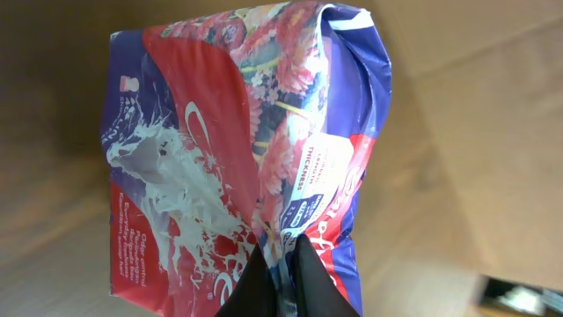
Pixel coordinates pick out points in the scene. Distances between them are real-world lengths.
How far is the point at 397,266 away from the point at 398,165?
0.140 meters

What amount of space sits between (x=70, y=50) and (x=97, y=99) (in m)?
0.037

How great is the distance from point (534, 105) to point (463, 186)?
0.532 ft

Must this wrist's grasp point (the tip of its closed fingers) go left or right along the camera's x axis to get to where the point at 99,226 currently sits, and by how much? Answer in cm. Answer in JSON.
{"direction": "left", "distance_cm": 12.4}

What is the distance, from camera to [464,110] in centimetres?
42.8

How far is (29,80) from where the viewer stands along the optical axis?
0.184 m

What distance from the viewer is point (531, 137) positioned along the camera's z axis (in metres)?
0.410

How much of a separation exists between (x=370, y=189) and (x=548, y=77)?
27.1cm

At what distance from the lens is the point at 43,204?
0.180 meters

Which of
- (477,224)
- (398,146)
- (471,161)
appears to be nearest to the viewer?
(398,146)

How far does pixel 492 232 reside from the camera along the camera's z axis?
0.511 metres

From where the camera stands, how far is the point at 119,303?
0.644ft

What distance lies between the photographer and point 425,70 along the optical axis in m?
0.423

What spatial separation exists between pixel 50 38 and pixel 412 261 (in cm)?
46.5

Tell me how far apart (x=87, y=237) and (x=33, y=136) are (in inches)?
2.91

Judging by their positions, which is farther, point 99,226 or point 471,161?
point 471,161

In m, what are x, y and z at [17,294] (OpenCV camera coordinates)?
(-0.155, 0.081, 0.168)

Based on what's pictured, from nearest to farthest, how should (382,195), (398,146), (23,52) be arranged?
(23,52) → (382,195) → (398,146)

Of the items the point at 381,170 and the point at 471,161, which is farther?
the point at 471,161

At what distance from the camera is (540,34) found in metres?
0.349

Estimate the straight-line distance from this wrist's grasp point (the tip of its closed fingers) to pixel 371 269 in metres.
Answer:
0.300

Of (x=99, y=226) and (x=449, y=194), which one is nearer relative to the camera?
(x=99, y=226)

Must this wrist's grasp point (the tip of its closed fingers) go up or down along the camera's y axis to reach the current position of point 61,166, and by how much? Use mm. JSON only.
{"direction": "up", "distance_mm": 29}

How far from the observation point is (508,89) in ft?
1.292

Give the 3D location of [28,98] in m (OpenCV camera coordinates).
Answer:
(-0.162, -0.038, 0.183)

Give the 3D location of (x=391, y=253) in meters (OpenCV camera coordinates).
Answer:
(0.149, 0.127, 0.378)

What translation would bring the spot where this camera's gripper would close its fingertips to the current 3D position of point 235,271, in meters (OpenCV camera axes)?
(-0.017, 0.009, 0.015)
